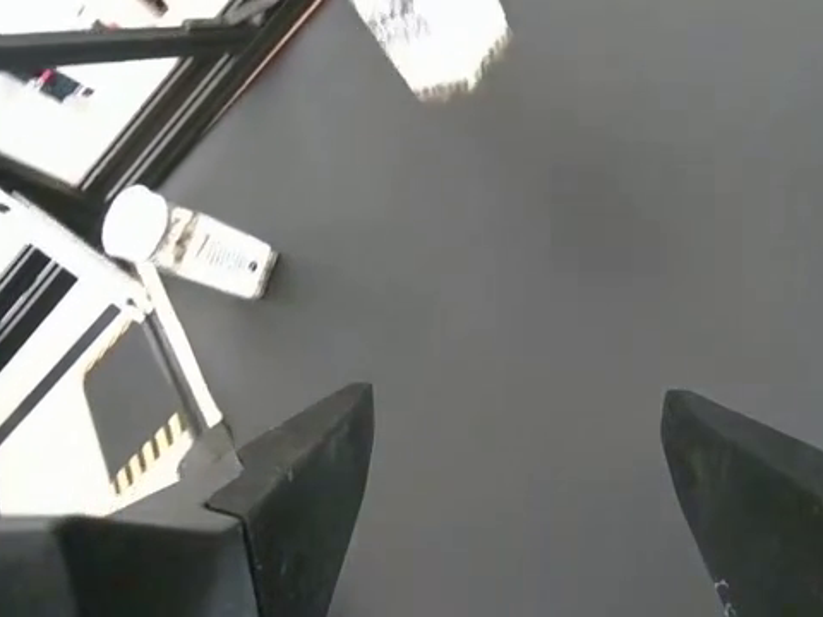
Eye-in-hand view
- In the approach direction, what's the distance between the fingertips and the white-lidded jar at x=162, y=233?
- about 24.3 cm
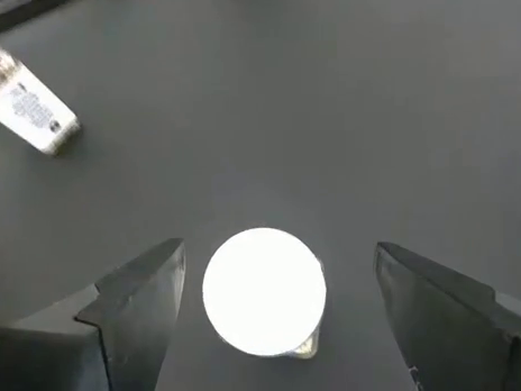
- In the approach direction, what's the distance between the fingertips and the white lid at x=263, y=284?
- about 1.6 cm
